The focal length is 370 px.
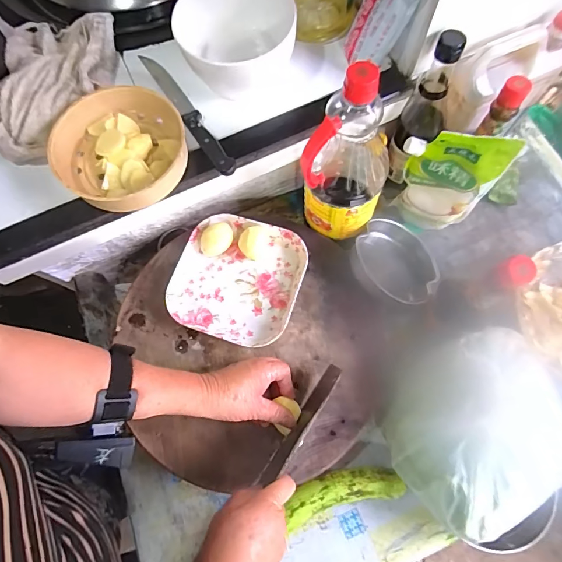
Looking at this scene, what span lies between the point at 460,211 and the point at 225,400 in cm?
44.1

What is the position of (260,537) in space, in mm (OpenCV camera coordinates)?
(-19, 239, 348)

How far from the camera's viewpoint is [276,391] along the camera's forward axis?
46.7 cm

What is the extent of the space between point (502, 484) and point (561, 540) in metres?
1.009

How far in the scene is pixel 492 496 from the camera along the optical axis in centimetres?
40.7

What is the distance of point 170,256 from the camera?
1.850ft

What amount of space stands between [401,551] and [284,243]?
438 millimetres

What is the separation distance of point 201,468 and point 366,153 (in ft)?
1.541

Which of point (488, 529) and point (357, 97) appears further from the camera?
point (488, 529)

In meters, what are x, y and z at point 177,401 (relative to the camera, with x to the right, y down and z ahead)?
(-0.105, 0.123, 0.379)

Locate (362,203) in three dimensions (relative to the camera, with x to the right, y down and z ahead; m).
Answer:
(0.108, -0.104, 0.498)

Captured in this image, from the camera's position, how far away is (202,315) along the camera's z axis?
1.740ft

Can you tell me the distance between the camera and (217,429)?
0.487 meters

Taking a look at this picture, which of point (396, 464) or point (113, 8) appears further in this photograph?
point (113, 8)

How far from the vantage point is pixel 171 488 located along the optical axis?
50.5 cm

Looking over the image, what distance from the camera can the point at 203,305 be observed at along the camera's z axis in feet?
1.758

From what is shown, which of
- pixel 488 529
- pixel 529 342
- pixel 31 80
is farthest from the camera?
pixel 529 342

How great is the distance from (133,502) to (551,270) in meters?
0.693

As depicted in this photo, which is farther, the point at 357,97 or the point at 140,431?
the point at 140,431

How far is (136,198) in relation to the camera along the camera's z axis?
0.431m

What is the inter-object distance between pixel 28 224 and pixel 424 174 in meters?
0.535

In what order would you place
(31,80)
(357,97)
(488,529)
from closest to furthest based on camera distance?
1. (357,97)
2. (488,529)
3. (31,80)

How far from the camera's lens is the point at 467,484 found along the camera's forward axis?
15.84 inches
